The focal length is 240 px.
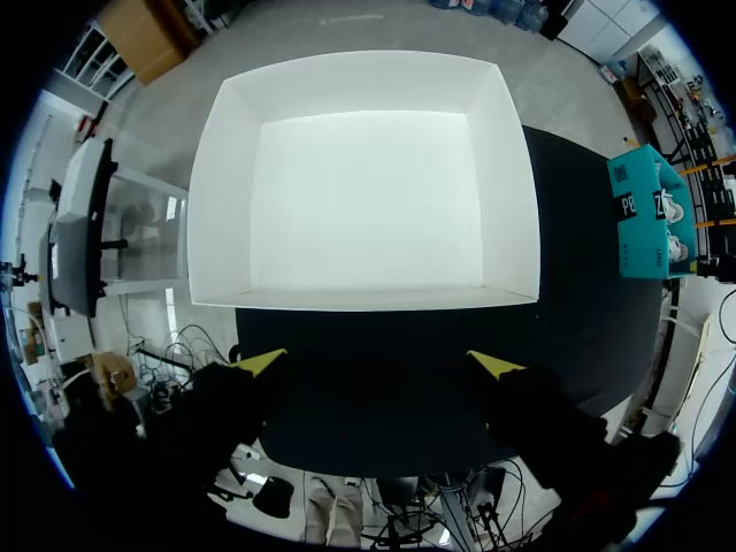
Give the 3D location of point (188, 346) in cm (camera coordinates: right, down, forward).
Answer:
(-118.4, 48.4, 116.2)

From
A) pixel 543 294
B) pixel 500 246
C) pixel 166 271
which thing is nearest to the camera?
pixel 500 246

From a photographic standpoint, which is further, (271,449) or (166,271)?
(166,271)

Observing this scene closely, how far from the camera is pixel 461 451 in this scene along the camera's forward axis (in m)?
0.357

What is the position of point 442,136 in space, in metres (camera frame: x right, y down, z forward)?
(0.113, -0.221, 0.342)

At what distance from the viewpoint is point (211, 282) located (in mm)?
250

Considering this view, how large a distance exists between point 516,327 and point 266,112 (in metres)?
0.562

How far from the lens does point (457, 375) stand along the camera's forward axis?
0.353 meters

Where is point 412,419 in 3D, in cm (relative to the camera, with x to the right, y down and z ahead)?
(6.7, 25.4, 35.7)

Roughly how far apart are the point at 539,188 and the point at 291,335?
0.498 m

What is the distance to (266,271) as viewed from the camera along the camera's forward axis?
354 millimetres

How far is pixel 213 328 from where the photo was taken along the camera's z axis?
1.161m

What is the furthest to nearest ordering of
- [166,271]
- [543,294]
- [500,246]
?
[166,271] > [543,294] > [500,246]

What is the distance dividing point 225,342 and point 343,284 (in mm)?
1198

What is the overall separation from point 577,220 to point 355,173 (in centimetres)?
43.4

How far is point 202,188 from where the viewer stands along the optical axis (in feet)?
0.757

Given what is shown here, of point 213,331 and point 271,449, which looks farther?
point 213,331

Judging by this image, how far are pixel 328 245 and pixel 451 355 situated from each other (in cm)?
25.5

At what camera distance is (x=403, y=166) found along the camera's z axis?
1.131ft

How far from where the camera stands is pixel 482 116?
28.5 cm

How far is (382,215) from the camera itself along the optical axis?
34.8 cm

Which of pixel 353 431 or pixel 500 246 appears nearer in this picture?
pixel 500 246

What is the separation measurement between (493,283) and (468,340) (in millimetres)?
102
